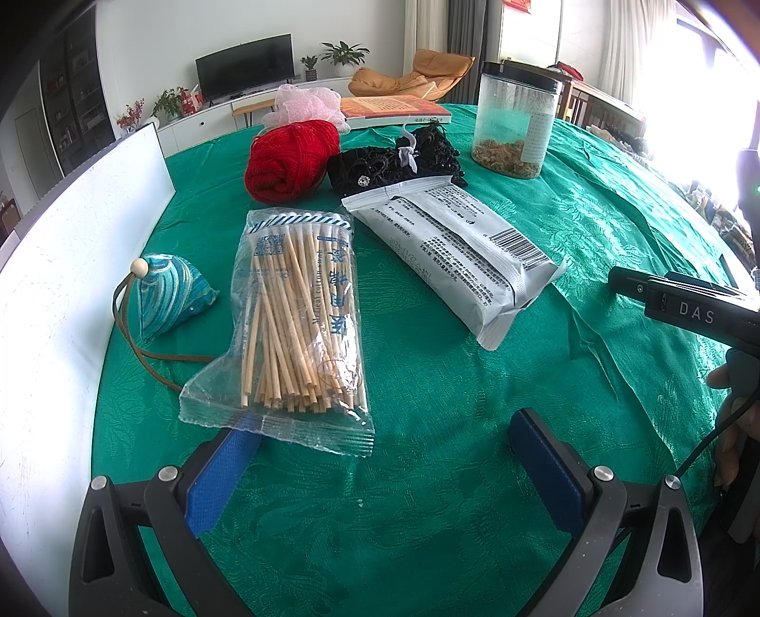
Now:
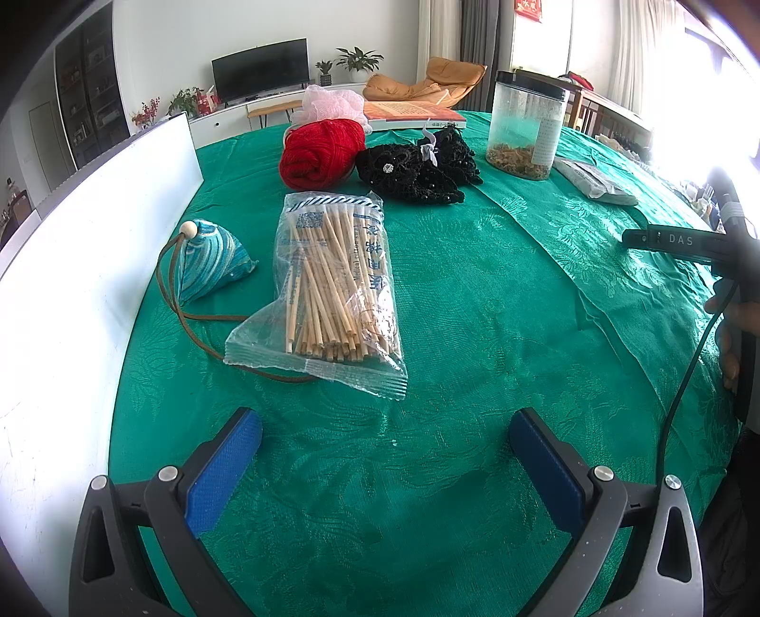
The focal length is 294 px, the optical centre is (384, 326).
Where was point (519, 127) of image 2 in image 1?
[508, 121]
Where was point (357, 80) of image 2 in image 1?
[343, 75]
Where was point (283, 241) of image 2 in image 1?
[240, 273]
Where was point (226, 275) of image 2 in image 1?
[185, 309]
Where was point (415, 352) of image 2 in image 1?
[384, 400]
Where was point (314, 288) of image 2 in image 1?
[273, 329]
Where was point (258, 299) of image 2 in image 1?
[219, 336]
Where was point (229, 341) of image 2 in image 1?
[183, 395]
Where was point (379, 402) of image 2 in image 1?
[345, 459]
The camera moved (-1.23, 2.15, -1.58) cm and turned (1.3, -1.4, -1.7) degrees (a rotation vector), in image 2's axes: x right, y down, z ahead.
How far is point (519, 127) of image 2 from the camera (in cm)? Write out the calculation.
Same point in image 1: (508, 121)
Lens distortion: too large to triangulate
Estimated depth ~ 23.6 cm
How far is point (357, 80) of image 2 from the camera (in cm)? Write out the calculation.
Same point in image 1: (343, 75)
Lens distortion: too large to triangulate
Estimated depth ~ 202.0 cm
